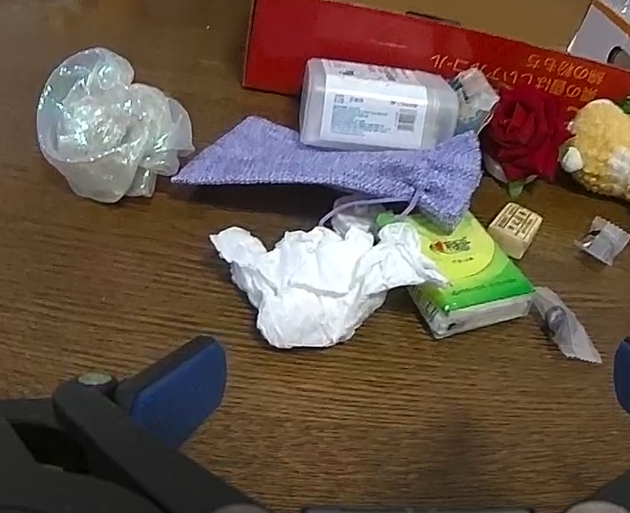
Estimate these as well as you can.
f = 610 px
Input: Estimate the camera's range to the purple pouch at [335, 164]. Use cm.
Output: 27.6 centimetres or so.
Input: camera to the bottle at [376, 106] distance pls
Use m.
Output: It's 0.322 metres away.
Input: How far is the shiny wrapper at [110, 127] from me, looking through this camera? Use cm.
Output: Looks like 26.2 centimetres.
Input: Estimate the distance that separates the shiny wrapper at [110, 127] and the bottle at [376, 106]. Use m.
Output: Close to 0.142 metres.
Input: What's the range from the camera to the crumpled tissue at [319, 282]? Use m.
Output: I'd estimate 0.231 metres.
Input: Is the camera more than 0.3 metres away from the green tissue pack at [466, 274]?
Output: no
